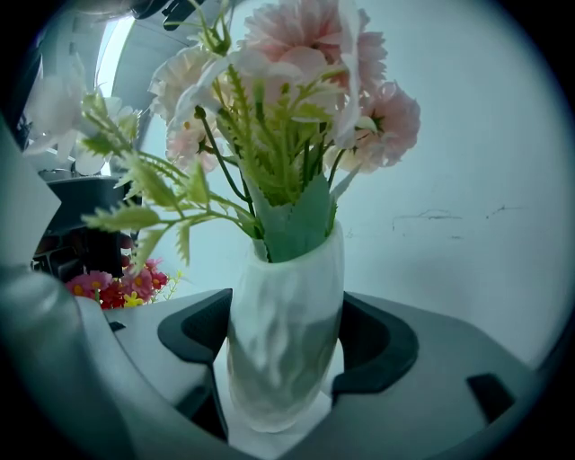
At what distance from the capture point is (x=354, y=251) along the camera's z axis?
15.9 centimetres

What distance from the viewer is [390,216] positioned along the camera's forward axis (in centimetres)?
13.3

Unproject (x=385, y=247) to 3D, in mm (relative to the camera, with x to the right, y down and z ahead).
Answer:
(117, 23, 140)

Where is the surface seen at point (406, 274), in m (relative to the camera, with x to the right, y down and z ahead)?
(0.145, 0.057, 0.130)

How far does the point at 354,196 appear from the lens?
0.490 ft

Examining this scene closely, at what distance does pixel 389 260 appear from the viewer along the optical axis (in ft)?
0.46

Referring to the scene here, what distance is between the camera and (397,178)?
0.401 ft

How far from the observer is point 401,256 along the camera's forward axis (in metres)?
0.13

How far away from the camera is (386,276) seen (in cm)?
14.3

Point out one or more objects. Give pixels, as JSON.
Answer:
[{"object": "white ribbed vase", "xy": [286, 340]}]

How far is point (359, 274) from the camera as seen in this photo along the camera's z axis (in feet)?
0.52
